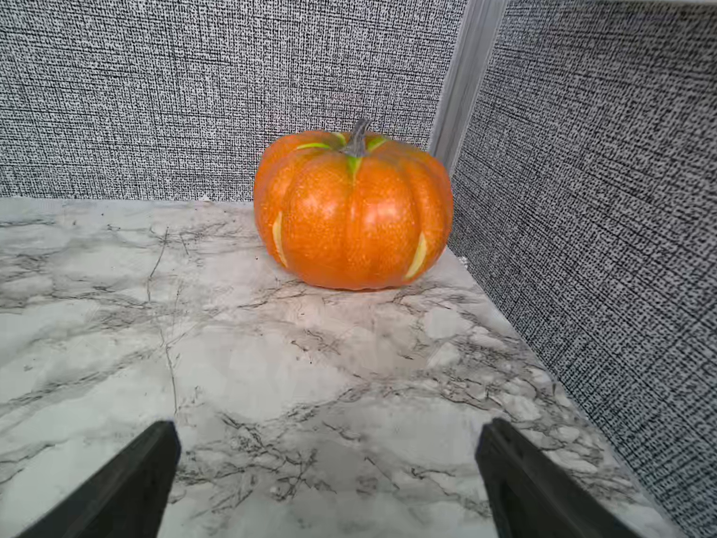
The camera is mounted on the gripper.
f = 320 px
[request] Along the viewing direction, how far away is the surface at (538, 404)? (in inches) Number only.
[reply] 11.4
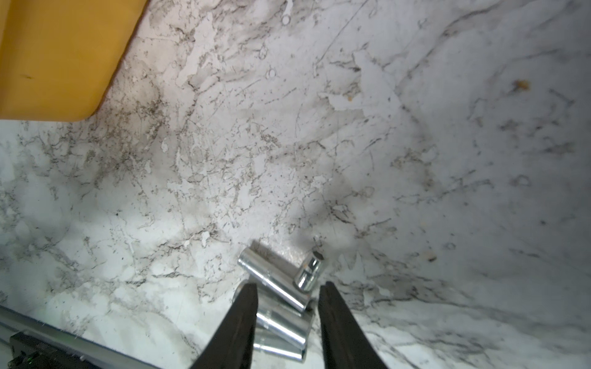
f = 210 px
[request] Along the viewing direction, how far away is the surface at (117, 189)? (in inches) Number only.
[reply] 7.3
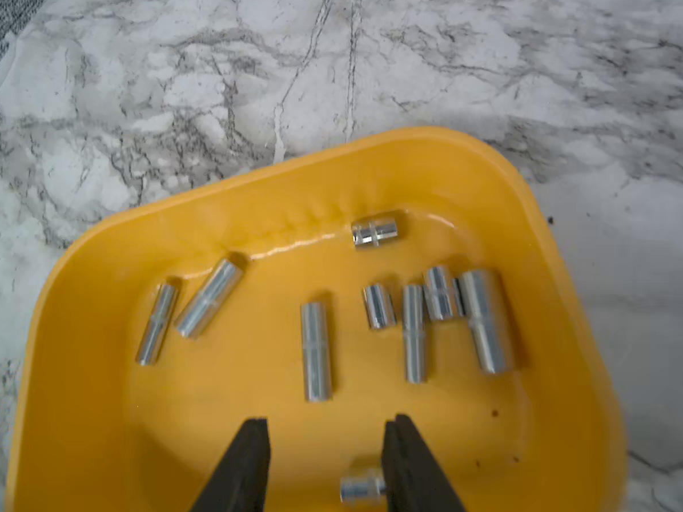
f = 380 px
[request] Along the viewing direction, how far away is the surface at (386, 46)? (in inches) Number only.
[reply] 10.9
